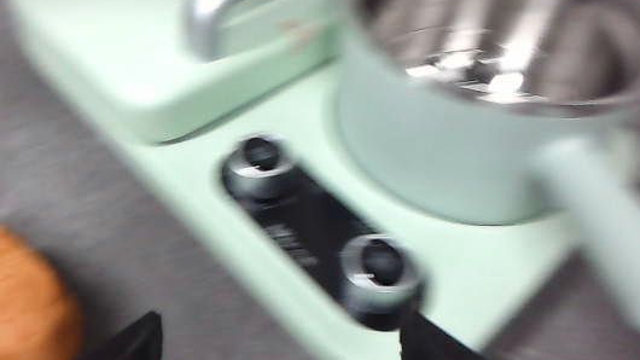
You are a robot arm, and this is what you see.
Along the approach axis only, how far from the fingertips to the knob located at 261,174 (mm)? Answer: 162 millimetres.
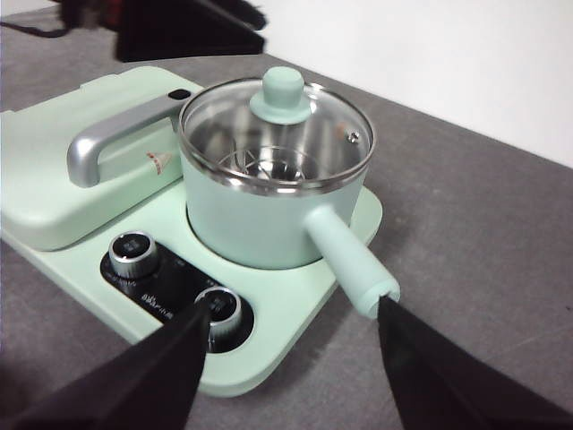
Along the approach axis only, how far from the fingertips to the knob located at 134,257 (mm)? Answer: 165 millimetres.
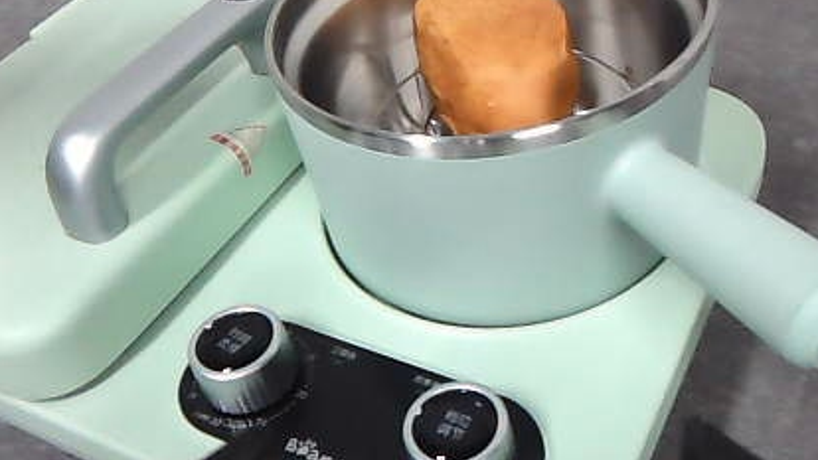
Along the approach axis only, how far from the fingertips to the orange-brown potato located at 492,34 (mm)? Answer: 207 millimetres.
